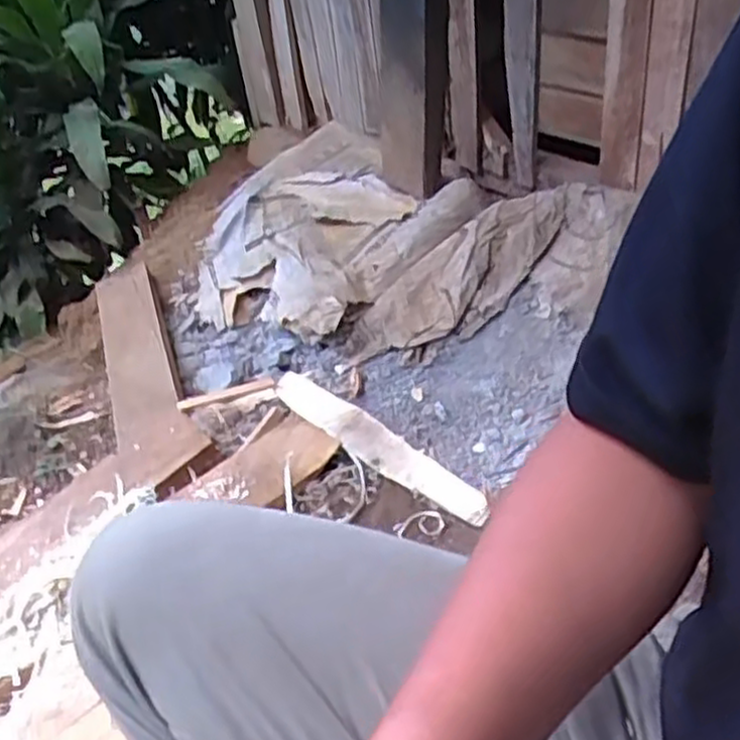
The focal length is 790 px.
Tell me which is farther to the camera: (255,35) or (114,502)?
(255,35)

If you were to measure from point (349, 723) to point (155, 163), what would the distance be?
237.8cm

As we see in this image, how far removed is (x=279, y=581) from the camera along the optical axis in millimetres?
433

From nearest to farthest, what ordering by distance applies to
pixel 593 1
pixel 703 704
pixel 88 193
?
pixel 703 704
pixel 593 1
pixel 88 193

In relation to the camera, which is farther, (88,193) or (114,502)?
(88,193)

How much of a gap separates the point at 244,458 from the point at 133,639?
0.698 meters

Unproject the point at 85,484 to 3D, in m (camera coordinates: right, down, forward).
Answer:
(-0.405, 0.163, 1.123)

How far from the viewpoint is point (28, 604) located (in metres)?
0.977

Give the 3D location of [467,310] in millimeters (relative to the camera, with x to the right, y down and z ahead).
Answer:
(146, -90, 1182)

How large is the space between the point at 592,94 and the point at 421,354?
627 mm

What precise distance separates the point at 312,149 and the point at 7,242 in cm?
101.6

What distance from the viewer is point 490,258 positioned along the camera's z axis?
3.861 feet

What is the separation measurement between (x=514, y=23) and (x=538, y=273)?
1.466 feet

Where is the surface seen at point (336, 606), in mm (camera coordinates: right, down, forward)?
(-18, 129, 429)

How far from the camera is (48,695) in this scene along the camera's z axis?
87.4cm

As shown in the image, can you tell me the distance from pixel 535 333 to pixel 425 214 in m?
0.278

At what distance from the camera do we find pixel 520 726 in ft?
0.998

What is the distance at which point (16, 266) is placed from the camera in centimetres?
224.8

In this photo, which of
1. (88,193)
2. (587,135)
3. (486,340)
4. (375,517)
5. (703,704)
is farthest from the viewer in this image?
(88,193)

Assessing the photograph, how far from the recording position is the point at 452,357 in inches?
46.76

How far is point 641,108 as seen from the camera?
4.044 ft

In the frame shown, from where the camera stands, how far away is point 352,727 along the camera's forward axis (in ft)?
1.361
